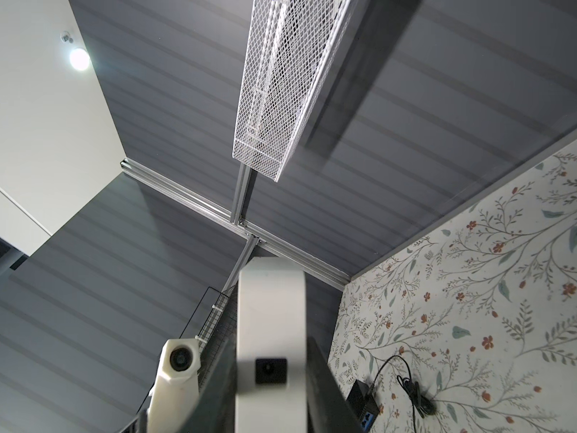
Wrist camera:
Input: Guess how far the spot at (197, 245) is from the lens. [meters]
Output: About 0.841 meters.
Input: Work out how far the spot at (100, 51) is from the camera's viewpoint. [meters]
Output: I'd say 0.571 meters.
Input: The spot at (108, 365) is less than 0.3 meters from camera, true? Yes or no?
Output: no
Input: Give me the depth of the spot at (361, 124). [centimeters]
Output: About 48.7 centimeters.
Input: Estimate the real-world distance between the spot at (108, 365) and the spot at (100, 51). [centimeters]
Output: Best guess: 75.8 centimeters.
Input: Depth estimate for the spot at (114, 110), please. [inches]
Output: Approximately 28.3 inches.
